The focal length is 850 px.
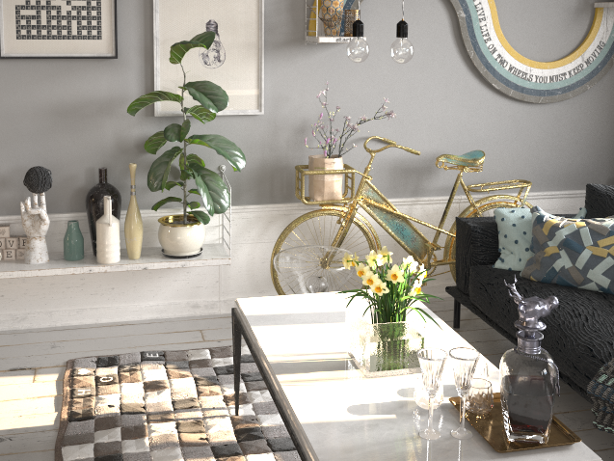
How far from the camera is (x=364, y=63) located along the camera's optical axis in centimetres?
463

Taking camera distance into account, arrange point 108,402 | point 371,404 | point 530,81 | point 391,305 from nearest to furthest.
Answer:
point 371,404 < point 391,305 < point 108,402 < point 530,81

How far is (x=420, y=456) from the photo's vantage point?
88.4 inches

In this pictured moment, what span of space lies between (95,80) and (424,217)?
6.52 feet

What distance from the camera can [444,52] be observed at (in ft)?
15.5

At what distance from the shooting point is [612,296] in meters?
3.79

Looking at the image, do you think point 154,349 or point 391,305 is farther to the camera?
point 154,349

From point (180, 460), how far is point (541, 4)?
321 cm

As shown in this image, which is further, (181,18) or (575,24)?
(575,24)

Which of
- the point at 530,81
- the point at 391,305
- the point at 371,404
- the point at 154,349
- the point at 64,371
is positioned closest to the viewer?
the point at 371,404

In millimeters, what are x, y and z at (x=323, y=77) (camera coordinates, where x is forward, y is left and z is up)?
(4589, -90, 831)

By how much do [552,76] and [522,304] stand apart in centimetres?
295

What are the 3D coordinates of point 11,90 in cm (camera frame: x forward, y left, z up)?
(422, 148, 70)

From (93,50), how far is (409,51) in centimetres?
220

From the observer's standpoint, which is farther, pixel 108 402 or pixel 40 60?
pixel 40 60

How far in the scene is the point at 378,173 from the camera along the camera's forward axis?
4.80m

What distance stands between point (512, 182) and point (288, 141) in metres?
1.31

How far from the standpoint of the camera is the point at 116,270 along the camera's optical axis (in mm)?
4260

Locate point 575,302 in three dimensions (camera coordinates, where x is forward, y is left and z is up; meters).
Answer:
(3.71, -1.15, -0.30)

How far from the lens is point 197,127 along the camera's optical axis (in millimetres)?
4489

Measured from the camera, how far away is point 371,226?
4.64 meters

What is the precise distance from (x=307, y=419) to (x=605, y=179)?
133 inches

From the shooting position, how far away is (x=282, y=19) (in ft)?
14.6
